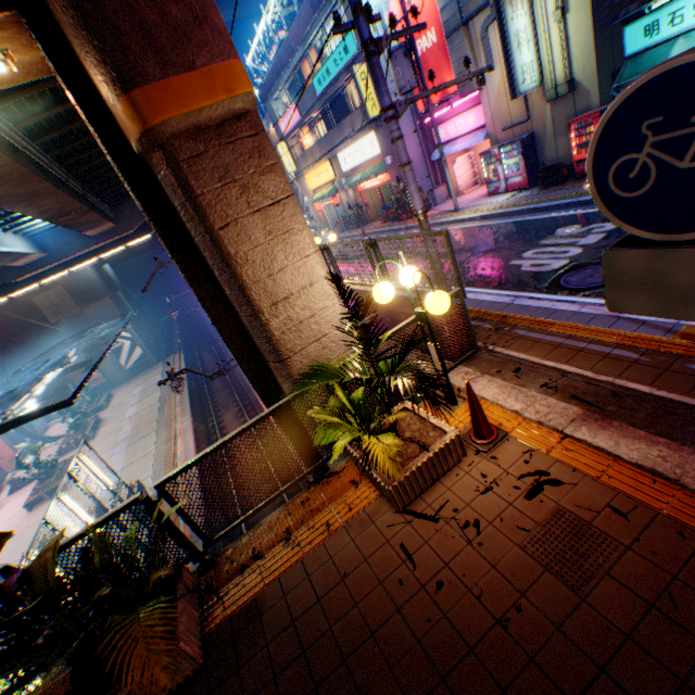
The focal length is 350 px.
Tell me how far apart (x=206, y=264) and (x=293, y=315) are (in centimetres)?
149

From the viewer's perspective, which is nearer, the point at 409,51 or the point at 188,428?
the point at 409,51

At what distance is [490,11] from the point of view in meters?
13.8

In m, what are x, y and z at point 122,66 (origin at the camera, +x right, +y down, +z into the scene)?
(-2.29, -2.86, 3.54)

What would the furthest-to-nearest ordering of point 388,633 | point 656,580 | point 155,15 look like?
1. point 155,15
2. point 388,633
3. point 656,580

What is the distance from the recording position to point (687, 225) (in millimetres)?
1161

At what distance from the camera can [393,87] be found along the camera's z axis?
18.8 meters

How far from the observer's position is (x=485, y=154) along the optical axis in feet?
54.1

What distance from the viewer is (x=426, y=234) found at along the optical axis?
5625 mm

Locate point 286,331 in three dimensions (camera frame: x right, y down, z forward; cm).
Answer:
(-89, -23, 502)

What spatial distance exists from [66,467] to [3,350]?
21343 mm

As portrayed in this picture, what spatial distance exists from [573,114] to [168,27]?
1548 centimetres

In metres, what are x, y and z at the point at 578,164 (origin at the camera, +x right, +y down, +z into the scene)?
(8.86, -7.03, 13.34)

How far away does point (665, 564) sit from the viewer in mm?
2582

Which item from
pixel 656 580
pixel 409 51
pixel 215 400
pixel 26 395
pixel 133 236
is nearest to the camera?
pixel 656 580

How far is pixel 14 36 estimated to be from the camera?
13.3 feet

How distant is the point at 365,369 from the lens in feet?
13.3

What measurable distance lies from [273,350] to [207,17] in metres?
3.85

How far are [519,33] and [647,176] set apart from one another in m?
16.6

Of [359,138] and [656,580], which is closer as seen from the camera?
[656,580]

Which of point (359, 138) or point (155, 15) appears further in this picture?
point (359, 138)

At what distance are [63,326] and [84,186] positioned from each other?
24.5m

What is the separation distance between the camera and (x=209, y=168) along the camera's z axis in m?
4.16
